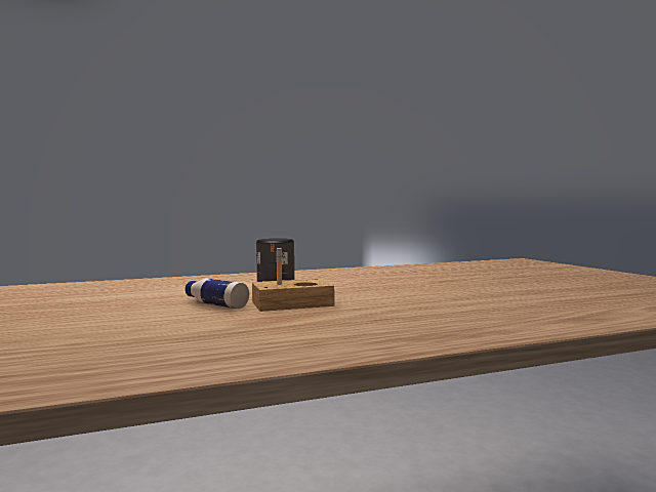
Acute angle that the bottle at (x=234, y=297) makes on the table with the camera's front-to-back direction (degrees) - 54 degrees
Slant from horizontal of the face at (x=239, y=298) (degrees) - 90 degrees
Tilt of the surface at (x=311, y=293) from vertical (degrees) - 0 degrees
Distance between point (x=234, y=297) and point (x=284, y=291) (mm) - 86mm
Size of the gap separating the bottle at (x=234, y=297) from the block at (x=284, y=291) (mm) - 10mm
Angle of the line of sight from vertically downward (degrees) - 85 degrees
